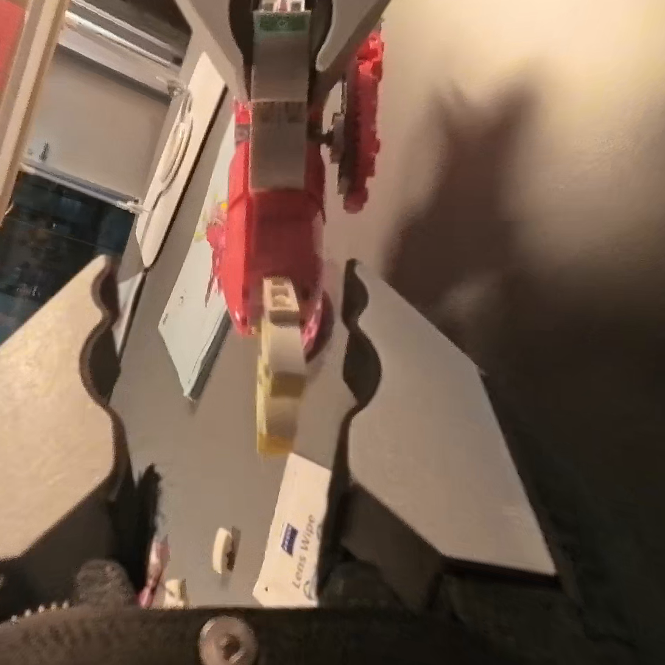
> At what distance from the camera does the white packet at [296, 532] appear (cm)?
18.2 centimetres.
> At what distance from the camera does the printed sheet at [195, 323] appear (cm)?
32.2 centimetres.
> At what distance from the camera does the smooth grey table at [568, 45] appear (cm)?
15.0 centimetres.
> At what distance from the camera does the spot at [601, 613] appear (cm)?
6.6 centimetres.
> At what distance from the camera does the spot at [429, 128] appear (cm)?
18.7 centimetres.
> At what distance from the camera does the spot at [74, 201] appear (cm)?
408.9 centimetres.
